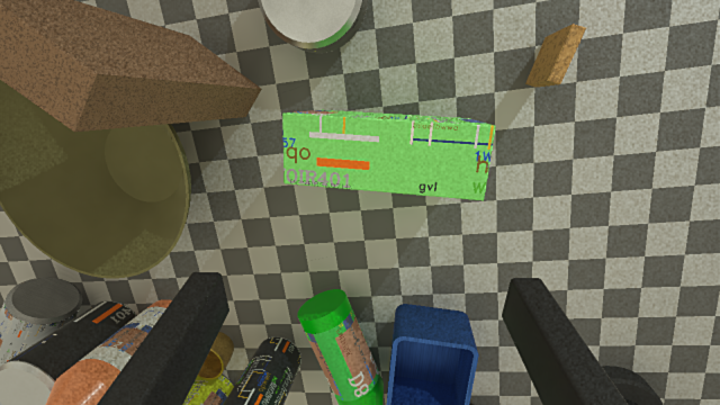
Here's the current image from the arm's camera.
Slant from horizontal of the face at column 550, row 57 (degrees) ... 90
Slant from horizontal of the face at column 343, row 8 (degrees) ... 0
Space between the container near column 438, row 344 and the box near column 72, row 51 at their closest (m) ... 0.247
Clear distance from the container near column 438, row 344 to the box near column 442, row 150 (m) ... 0.147
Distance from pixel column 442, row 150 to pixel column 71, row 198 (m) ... 0.369
